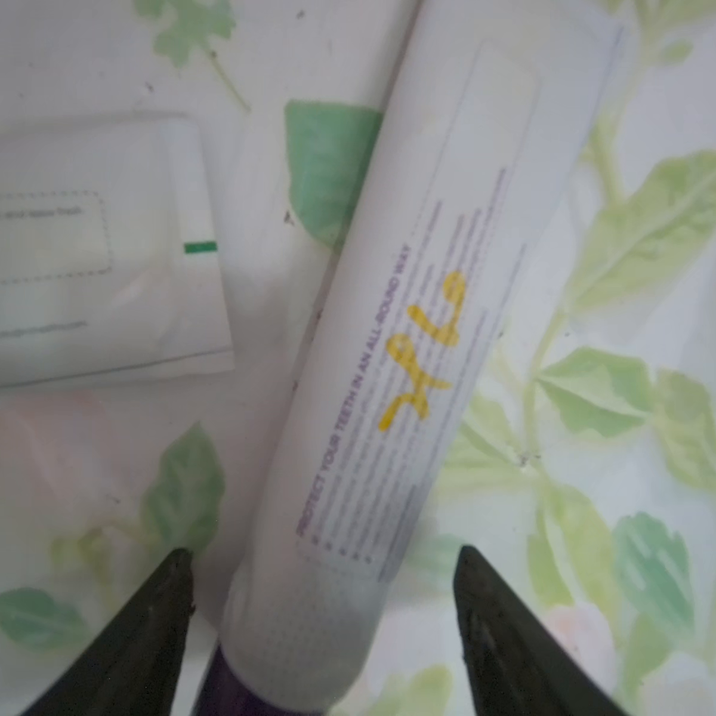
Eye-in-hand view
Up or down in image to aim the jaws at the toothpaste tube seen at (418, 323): up
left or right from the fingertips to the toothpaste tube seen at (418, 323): right
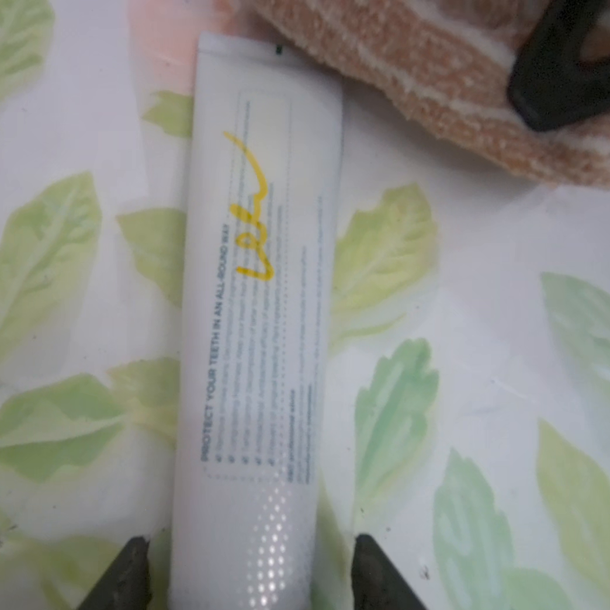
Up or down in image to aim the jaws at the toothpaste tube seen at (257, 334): up
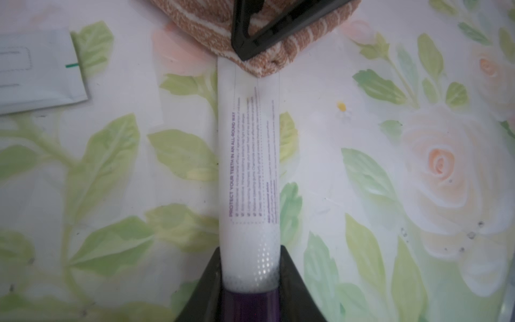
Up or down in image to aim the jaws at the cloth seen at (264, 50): up
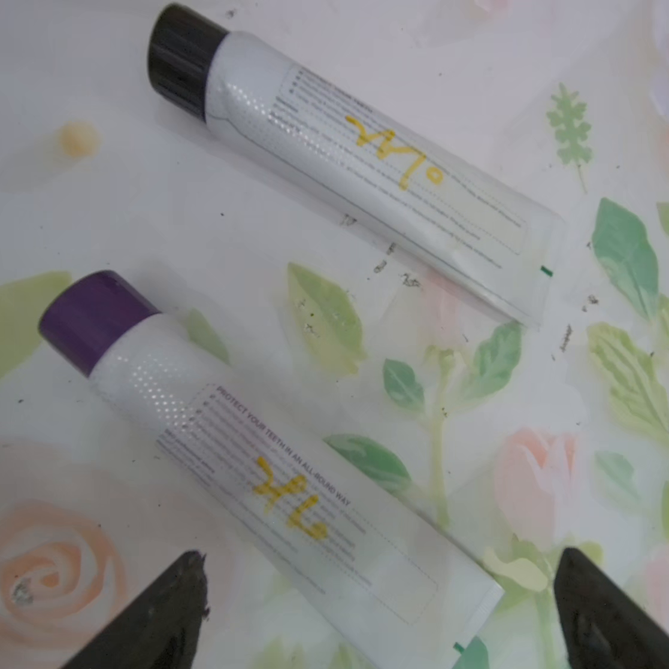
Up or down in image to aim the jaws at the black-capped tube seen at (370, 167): up
